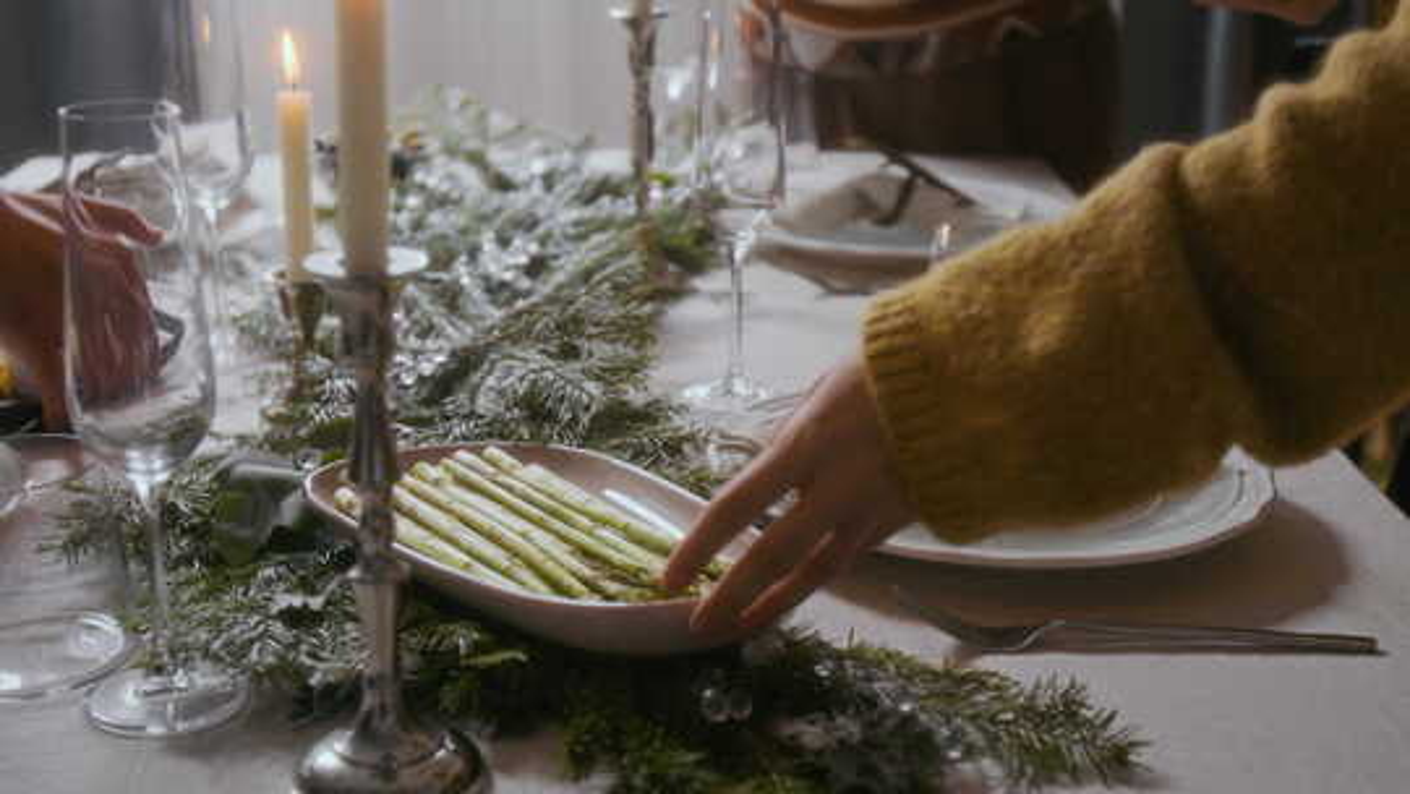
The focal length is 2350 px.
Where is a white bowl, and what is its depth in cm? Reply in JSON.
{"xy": [560, 609], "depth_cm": 88.5}
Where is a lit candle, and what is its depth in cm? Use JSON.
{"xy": [296, 165], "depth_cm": 127.7}
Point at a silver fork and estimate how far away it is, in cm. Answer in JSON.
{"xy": [1126, 635], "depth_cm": 95.3}
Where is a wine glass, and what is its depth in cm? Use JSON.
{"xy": [139, 369], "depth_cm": 87.6}
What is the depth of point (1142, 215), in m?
0.85
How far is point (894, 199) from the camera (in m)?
1.70
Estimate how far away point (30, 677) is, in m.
0.91
